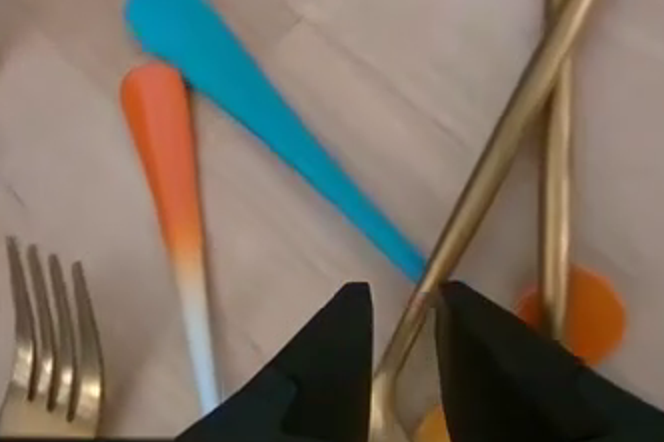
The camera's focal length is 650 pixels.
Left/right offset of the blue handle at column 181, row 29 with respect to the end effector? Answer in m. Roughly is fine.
left by 0.05 metres
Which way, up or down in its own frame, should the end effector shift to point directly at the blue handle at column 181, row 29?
up
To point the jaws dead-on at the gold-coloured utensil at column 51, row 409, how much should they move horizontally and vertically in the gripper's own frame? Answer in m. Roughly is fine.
left by 0.08 metres / down by 0.04 metres
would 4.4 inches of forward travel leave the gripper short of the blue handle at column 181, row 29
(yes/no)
no
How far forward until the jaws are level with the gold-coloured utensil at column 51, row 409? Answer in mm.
~29 millimetres
